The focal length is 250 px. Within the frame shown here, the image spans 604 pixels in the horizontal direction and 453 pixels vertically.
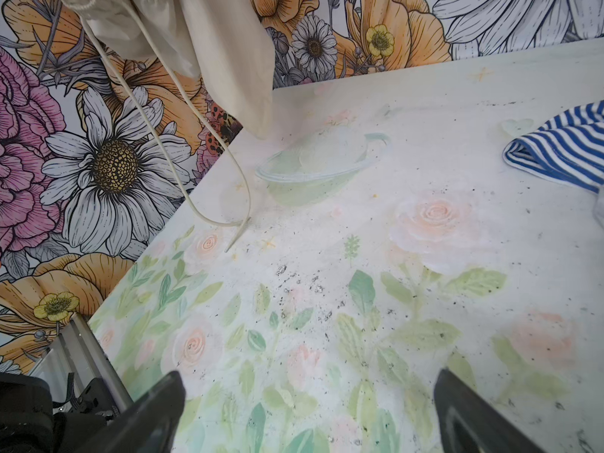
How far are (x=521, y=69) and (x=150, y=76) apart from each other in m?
0.689

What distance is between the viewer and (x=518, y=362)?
0.202 meters

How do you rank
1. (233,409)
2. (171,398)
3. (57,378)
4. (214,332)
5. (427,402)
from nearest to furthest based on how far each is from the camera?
1. (171,398)
2. (427,402)
3. (233,409)
4. (214,332)
5. (57,378)

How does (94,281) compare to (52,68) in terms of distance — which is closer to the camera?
(52,68)

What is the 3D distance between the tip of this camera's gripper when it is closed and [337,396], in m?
0.189

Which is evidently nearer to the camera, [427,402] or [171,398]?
[171,398]

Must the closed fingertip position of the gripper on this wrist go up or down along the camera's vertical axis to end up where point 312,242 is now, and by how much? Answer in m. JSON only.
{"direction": "up", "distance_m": 0.031}

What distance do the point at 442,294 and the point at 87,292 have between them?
67.8 cm

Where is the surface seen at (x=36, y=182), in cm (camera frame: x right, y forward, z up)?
(-47.5, 47.2, 7.3)

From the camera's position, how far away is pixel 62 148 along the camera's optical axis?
489 millimetres

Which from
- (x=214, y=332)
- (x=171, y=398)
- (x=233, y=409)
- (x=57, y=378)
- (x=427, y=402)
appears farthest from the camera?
(x=57, y=378)

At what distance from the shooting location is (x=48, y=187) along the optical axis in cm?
48.4

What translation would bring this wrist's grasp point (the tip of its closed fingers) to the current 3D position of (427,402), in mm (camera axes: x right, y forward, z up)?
(109, 121, -90)

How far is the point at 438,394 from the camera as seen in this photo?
8.7 cm

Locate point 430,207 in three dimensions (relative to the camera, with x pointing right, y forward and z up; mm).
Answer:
(164, 319, 21)

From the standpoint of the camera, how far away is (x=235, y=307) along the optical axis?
0.366 m

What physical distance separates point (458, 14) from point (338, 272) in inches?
18.46

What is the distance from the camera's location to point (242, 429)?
10.55 inches

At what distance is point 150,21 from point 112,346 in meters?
0.459

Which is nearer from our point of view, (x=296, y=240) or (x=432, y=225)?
(x=432, y=225)

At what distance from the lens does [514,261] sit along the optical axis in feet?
0.804

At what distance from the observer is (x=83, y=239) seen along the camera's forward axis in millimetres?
533

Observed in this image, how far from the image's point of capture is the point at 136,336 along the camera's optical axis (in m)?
0.425

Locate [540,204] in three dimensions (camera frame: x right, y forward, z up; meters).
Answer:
(0.254, 0.265, 0.022)

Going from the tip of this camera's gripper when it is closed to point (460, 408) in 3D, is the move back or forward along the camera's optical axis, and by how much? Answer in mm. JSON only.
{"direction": "back", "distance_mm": 19}

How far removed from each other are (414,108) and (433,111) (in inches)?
1.33

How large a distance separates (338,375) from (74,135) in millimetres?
608
